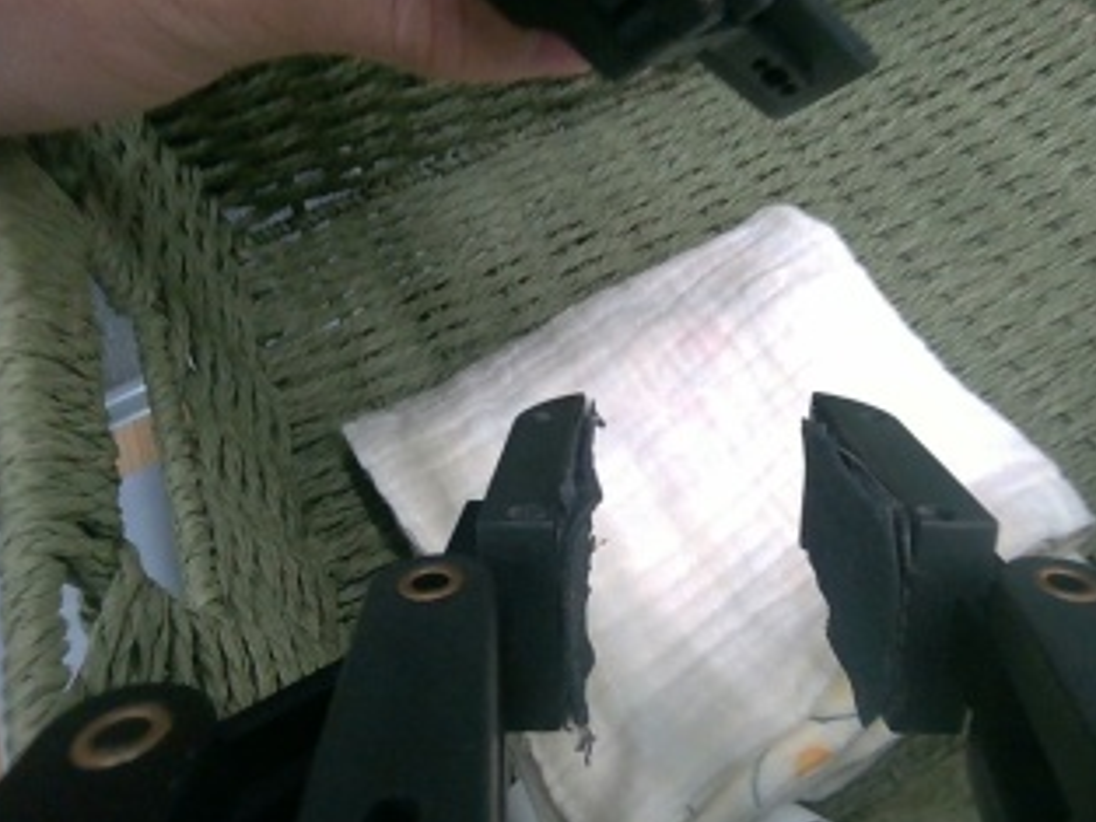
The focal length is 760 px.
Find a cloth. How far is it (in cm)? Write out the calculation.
Pixel: (716, 428)
Edges: (612, 289), (877, 754)
Apparent span = √((877 - 612)² + (754 - 289)²) = 535 px
Physical span ≈ 13.8 cm
Distance = focal length · physical span / apparent span = 760 · 13.8 / 535 = 19.6 cm
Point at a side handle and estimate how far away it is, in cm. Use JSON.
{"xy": [57, 466], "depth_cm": 10.2}
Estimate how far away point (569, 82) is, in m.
0.285
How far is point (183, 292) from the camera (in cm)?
19.4
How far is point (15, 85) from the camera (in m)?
0.122
